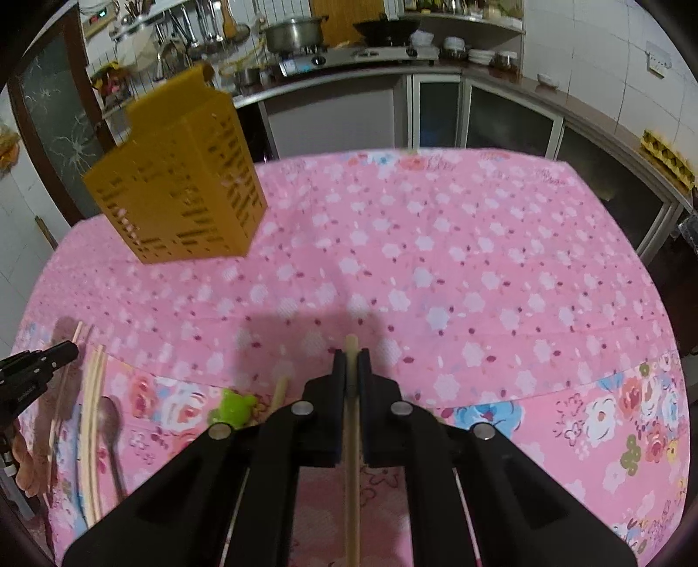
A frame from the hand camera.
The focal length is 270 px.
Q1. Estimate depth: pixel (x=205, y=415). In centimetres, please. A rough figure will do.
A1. ~14 cm.

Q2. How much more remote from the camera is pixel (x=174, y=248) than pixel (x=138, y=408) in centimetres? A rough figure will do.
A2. ~8 cm.

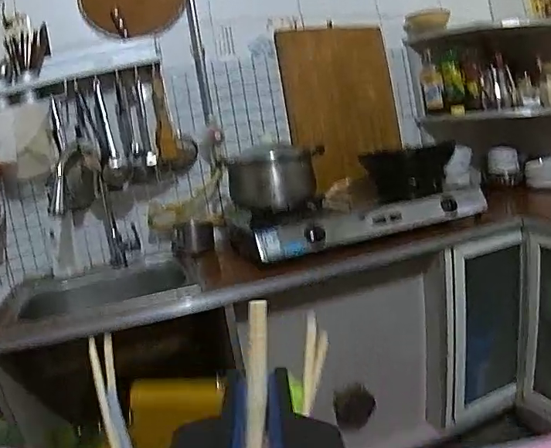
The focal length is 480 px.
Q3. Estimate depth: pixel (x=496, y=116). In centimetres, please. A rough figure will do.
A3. ~151 cm.

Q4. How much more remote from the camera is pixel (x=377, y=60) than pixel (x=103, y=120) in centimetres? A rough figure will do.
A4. ~33 cm.

